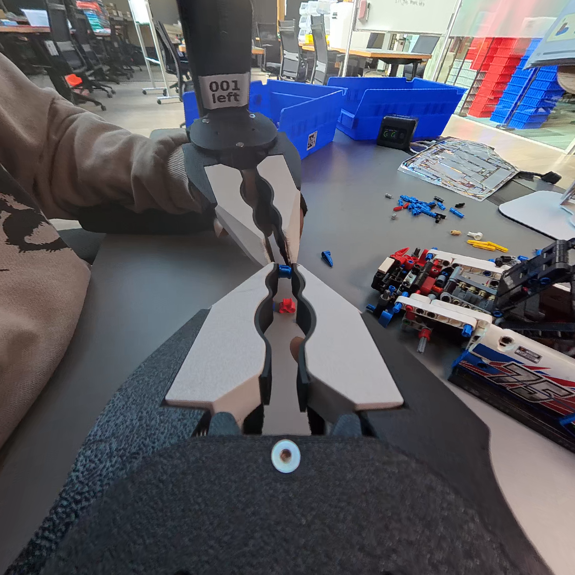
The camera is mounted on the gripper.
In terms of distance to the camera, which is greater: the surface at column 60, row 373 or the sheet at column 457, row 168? the sheet at column 457, row 168
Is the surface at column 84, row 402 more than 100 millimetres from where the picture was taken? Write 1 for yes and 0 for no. 1
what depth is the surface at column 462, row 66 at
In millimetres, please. 3978 millimetres
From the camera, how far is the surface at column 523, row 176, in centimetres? 47.7 centimetres
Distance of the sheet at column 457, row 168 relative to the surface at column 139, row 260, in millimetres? 563 millimetres
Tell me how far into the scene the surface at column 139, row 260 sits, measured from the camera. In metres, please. 0.274 metres
